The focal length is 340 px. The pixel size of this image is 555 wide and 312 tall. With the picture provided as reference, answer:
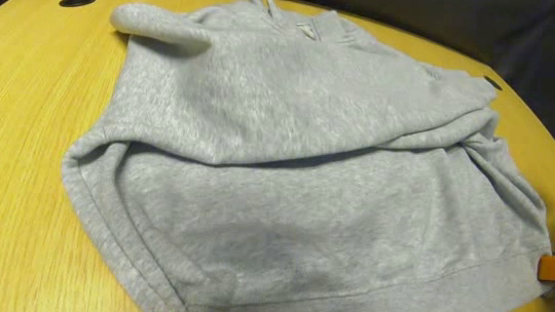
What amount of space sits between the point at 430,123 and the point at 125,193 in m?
0.254

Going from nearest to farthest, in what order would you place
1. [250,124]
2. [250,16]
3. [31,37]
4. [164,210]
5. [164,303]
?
[164,303] < [164,210] < [250,124] < [31,37] < [250,16]

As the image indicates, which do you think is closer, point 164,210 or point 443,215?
point 164,210

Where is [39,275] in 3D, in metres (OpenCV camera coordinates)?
(-0.111, 0.064, 0.116)

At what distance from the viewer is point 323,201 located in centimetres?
19.7

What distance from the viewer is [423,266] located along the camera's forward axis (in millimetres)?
188

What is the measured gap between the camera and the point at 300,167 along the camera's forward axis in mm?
211

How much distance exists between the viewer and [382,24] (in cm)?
59.4

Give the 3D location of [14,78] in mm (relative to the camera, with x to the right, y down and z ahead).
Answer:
(-213, -83, 205)

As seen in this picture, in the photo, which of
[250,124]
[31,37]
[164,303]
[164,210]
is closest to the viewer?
[164,303]

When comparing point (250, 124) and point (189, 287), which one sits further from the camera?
point (250, 124)

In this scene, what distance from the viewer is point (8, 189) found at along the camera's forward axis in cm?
14.0

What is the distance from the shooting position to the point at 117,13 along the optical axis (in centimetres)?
25.5

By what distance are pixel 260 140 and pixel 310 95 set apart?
0.219 ft

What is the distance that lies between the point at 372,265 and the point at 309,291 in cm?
4.5

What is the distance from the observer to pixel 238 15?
0.351 meters

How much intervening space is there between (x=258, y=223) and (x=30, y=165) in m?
0.143

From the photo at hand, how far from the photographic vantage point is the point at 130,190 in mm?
163

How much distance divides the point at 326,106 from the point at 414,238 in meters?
0.122

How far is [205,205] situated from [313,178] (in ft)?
0.240

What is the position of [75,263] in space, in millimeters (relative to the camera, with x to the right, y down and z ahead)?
(-95, 58, 128)

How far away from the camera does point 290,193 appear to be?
0.635ft

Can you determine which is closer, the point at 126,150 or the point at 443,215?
the point at 126,150
